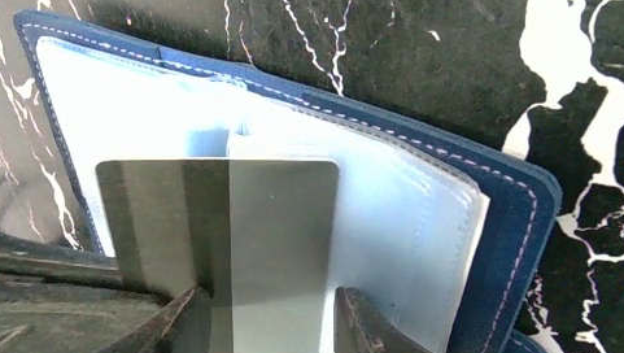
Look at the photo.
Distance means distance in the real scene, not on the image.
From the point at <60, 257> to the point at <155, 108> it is 46 mm.
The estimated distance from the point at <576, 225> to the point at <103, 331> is 114 mm.
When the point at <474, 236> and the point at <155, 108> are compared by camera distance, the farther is the point at <155, 108>.
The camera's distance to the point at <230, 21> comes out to 136 mm.
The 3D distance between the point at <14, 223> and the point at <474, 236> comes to 270 mm.
